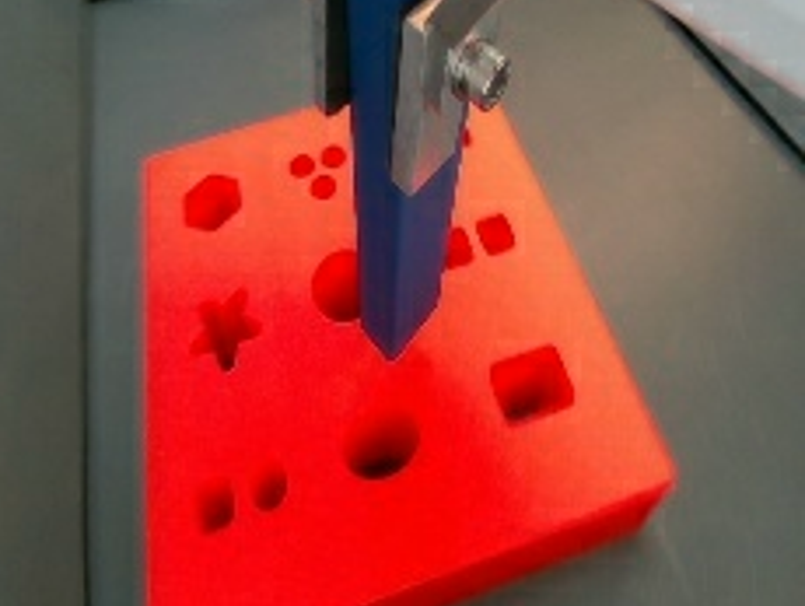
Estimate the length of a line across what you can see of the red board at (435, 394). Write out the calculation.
Actual size ~ 23.5 cm
Opposite edges: (148, 394), (635, 394)
Size in the image = 635 - 148 = 487 px
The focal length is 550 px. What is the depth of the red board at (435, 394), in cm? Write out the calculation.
Depth = focal length * actual size / size in the image = 550 * 23.5 / 487 = 26.5 cm
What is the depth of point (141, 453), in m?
0.31
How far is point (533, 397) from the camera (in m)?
0.29
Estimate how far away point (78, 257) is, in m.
0.38
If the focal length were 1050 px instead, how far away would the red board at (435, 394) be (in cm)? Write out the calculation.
Depth = focal length * actual size / size in the image = 1050 * 23.5 / 487 = 50.7 cm
